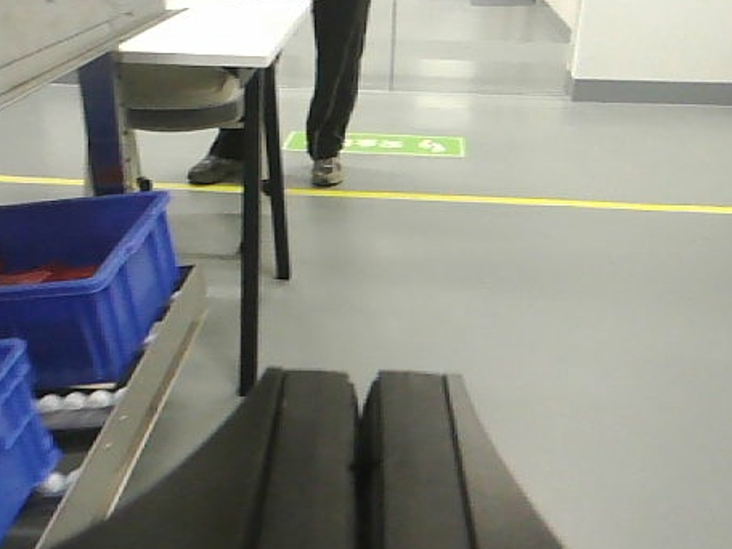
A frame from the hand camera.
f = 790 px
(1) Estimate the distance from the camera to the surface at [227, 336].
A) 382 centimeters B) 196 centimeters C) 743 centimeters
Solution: B) 196 centimeters
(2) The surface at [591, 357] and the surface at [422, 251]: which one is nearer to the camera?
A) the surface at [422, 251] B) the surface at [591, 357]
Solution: B) the surface at [591, 357]
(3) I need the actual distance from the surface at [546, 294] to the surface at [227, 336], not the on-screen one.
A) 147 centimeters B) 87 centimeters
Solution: B) 87 centimeters
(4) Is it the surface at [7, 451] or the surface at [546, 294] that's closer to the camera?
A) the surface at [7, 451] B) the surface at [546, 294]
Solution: A) the surface at [7, 451]
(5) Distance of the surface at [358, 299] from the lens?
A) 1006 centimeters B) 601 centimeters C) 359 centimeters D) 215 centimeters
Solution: D) 215 centimeters
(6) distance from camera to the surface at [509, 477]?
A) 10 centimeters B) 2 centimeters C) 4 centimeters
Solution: A) 10 centimeters
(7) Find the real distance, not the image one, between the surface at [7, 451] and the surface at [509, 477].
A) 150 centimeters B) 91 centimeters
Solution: B) 91 centimeters
